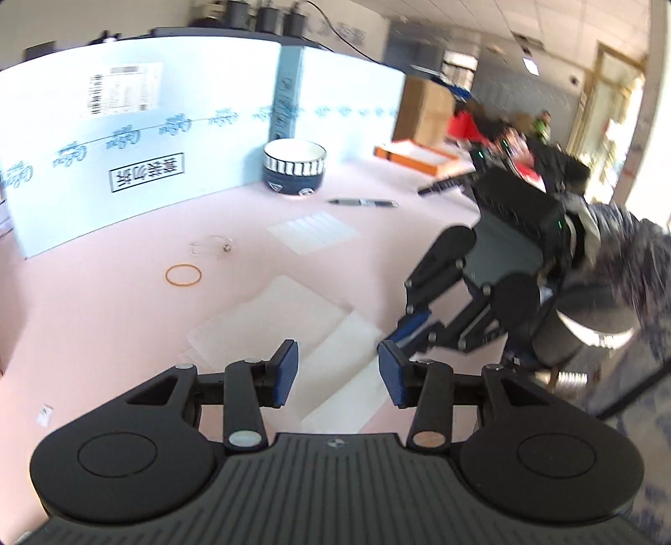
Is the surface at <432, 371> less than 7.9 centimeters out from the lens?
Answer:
nope
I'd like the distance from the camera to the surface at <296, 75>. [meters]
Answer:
0.536 meters
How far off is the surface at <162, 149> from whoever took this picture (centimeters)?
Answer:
41.3 centimeters
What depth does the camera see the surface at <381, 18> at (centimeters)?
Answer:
512.4 centimeters
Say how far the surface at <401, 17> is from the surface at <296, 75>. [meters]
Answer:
6.817 meters
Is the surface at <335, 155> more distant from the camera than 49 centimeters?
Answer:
yep
